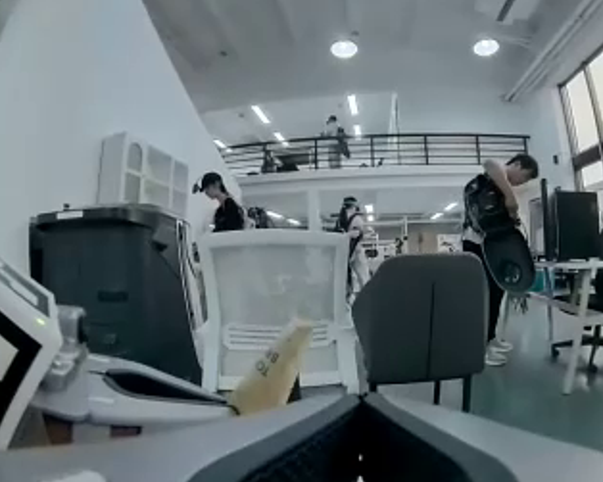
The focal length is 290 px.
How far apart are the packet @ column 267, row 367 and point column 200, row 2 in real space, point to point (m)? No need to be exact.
Around 6.65 m, point to point.
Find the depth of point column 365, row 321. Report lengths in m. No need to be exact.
That's 0.80 m.
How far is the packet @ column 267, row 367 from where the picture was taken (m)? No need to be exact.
0.19 m, roughly.
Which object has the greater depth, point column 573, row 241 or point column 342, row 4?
Point column 342, row 4.
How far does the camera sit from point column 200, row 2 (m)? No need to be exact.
Somewhere near 4.64 m.
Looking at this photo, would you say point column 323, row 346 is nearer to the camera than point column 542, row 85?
yes
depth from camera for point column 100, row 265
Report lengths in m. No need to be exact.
Roughly 1.02 m from the viewpoint.
